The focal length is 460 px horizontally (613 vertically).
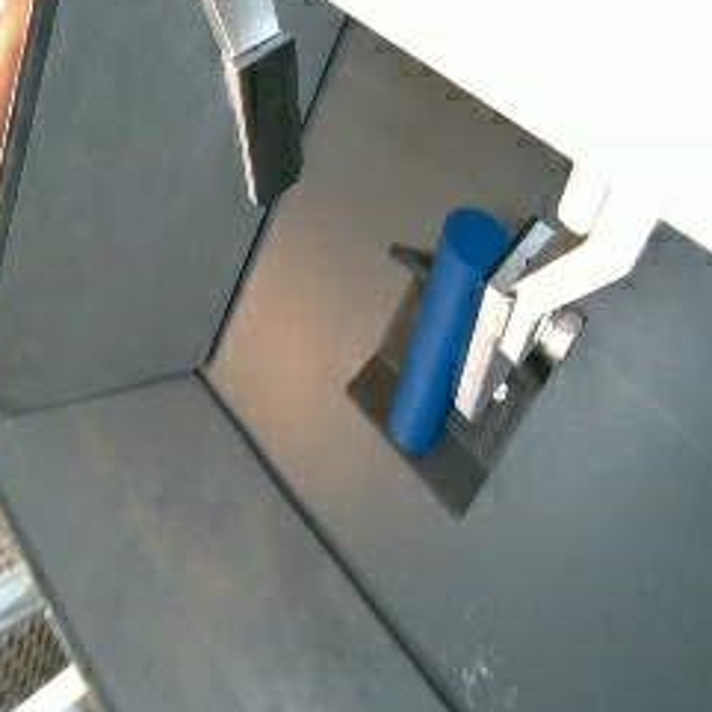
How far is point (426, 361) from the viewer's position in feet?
0.981

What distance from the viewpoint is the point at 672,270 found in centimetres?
30.9

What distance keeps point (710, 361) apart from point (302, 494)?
13.28 inches

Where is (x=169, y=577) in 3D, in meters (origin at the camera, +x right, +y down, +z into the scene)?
(-0.173, 0.155, 0.421)

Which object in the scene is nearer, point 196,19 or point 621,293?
point 621,293

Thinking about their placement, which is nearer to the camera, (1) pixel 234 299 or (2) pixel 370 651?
(2) pixel 370 651

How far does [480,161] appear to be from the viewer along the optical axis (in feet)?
1.178

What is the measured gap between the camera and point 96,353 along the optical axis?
473 millimetres

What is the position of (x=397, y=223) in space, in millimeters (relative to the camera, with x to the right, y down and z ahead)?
(35, -85, 393)

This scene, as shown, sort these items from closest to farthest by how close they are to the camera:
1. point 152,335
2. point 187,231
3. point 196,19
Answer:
point 196,19 → point 187,231 → point 152,335

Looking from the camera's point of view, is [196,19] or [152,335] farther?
[152,335]

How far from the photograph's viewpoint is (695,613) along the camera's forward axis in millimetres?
315

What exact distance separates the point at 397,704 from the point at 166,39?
463 millimetres

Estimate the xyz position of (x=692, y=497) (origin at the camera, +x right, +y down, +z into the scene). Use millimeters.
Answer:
(225, 71, 311)

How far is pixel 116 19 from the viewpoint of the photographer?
0.367 meters

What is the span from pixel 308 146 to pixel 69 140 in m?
0.209

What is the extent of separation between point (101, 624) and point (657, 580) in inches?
17.73

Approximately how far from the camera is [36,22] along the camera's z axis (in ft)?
1.197

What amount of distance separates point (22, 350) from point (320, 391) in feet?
1.014

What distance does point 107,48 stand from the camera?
0.373 metres

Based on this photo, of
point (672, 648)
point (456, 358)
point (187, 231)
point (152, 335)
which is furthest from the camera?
point (152, 335)

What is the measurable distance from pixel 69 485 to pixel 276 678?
25.2 centimetres

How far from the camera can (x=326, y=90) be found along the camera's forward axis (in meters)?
0.415
